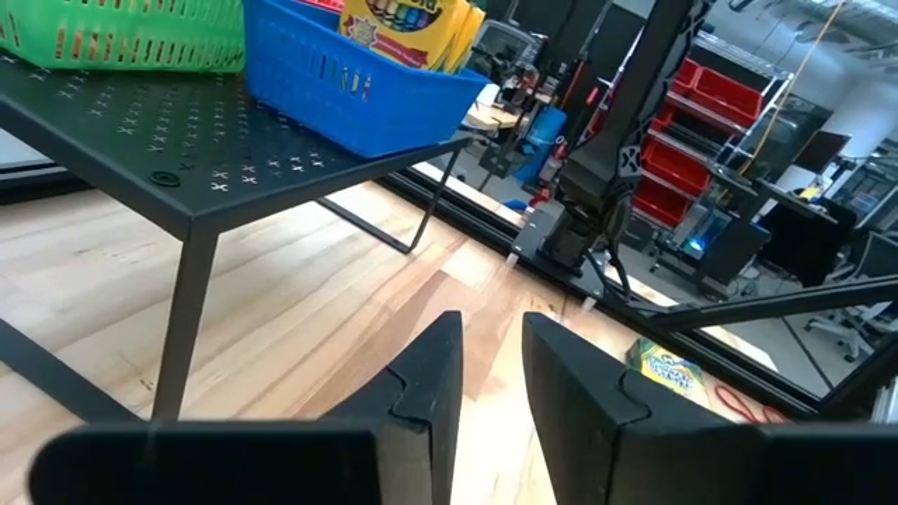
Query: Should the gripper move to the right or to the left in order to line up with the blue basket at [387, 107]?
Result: Left
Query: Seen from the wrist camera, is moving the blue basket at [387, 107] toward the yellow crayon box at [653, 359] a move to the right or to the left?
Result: Right
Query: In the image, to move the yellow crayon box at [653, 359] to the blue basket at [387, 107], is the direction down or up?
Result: Up
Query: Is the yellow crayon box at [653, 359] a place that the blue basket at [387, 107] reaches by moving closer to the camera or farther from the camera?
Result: Farther
